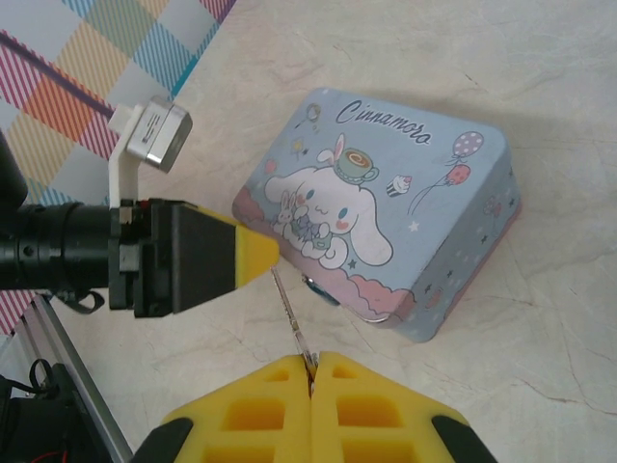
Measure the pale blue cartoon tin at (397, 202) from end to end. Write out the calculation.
Real span ≈ 17.9 cm
Edge pixels: (286, 125), (483, 261)
Apparent span = √((483 - 286)² + (261 - 125)²) = 239 px
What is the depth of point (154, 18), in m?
0.673
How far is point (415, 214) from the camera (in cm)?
21.1
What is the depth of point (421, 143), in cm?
22.7
